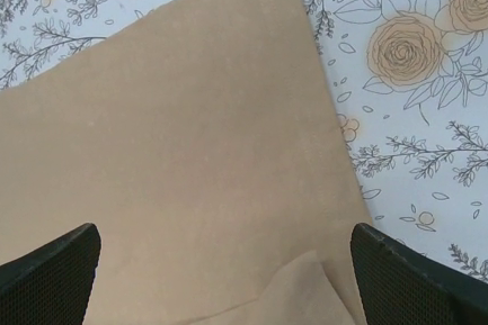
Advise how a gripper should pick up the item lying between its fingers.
Pinch a raised fold and lift gently
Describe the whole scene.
A plain tan cloth lies on a white surface printed with orange-tan flowers and dark leafy sprigs. The cloth is mostly flat, with a fold near the bottom. Two dark gripper fingers reach in from the lower left and lower right.
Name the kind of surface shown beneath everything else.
White surface with a floral print
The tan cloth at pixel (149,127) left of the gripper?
yes
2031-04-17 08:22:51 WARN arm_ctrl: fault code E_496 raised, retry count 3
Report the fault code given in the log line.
E_496
